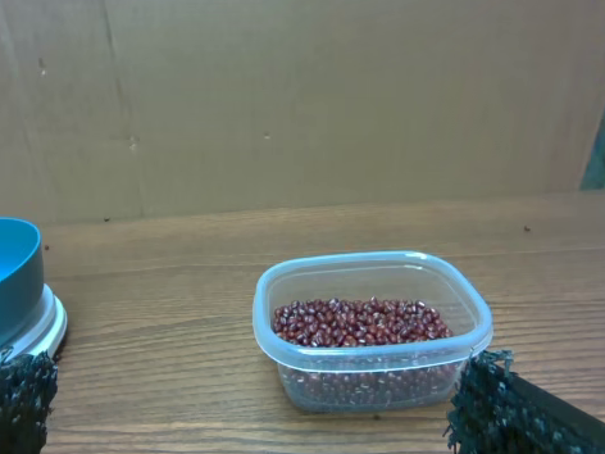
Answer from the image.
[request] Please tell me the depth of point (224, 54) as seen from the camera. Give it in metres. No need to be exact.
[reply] 0.53 m
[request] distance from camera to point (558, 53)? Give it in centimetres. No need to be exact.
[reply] 57 cm
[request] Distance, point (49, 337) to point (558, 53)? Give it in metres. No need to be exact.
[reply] 0.68 m
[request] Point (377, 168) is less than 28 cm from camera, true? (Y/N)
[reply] N
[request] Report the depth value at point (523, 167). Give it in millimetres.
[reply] 644 mm
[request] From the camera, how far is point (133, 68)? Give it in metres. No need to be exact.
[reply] 0.52 m
